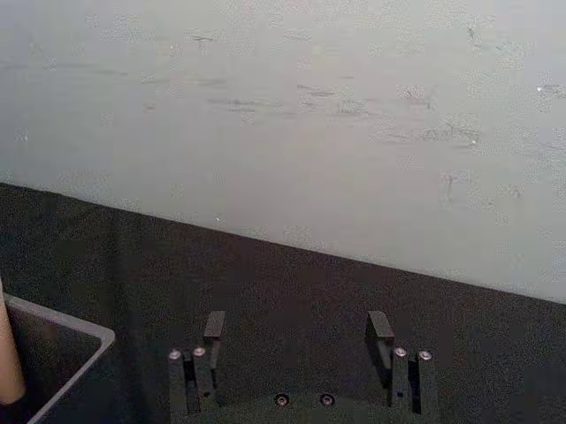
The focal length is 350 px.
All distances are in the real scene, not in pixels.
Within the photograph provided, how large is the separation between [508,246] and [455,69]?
189mm

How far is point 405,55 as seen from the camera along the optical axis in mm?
310

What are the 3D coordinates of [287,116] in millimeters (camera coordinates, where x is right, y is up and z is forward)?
(7, 101, 365)

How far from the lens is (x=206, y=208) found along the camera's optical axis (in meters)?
0.444

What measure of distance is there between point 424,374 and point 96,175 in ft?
1.550

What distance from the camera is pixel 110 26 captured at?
1.236 feet

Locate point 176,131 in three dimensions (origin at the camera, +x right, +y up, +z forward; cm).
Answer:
(-12.3, 9.5, 40.9)

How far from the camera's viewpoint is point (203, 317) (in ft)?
1.010

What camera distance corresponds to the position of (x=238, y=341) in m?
0.288

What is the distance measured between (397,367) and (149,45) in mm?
388

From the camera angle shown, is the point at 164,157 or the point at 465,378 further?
the point at 164,157

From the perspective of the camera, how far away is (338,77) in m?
0.334

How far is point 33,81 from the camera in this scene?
43.5cm

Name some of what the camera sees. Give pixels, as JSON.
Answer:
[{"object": "beige handle", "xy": [10, 364]}]

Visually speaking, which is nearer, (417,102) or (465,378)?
(465,378)

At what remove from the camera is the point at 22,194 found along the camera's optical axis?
0.489m

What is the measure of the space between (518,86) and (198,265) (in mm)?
344
